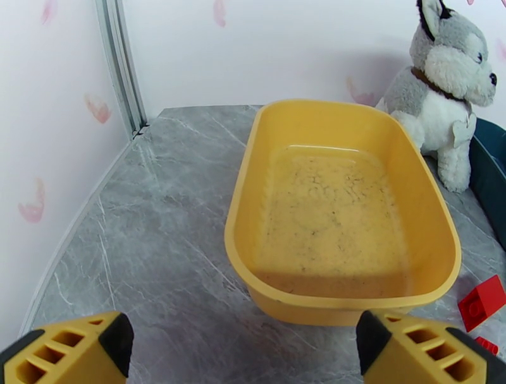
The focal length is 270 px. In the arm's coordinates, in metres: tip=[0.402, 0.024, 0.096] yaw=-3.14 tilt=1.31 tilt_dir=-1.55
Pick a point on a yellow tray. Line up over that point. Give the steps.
Yellow tray: pixel (339, 230)
Going straight down, the gripper lands at: (256, 368)
Error right in the picture: about 0.079 m
Error up in the picture: about 0.115 m
Picture right, in the arm's axes = (cos(yaw), sin(yaw)) = (cos(-3.14), sin(-3.14)) = (-1.000, -0.002)
Picture up, in the arm's axes = (-sin(yaw), cos(yaw)) = (0.002, -1.000)
Move = error right * picture right + error up * picture up = 0.079 * (-1.000, -0.002) + 0.115 * (0.002, -1.000) = (-0.079, -0.115) m
Target = tip + move = (0.402, 0.024) + (-0.079, -0.115) = (0.323, -0.091) m
Length of the move = sqrt((-0.079)^2 + (-0.115)^2) = 0.140 m
Lined up before moving (within 0.02 m)? 0.140 >= 0.02, so no
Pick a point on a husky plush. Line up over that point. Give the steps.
Husky plush: pixel (431, 95)
Going straight down, the gripper lands at: (256, 368)
Error right in the picture: about 0.197 m
Error up in the picture: about 0.194 m
Picture right, in the arm's axes = (cos(yaw), sin(yaw)) = (cos(-3.14), sin(-3.14)) = (-1.000, -0.002)
Picture up, in the arm's axes = (-sin(yaw), cos(yaw)) = (0.002, -1.000)
Move = error right * picture right + error up * picture up = 0.197 * (-1.000, -0.002) + 0.194 * (0.002, -1.000) = (-0.197, -0.194) m
Target = tip + move = (0.402, 0.024) + (-0.197, -0.194) = (0.205, -0.170) m
Length of the move = sqrt((-0.197)^2 + (-0.194)^2) = 0.276 m
Lined up before moving (within 0.02 m)? 0.276 >= 0.02, so no
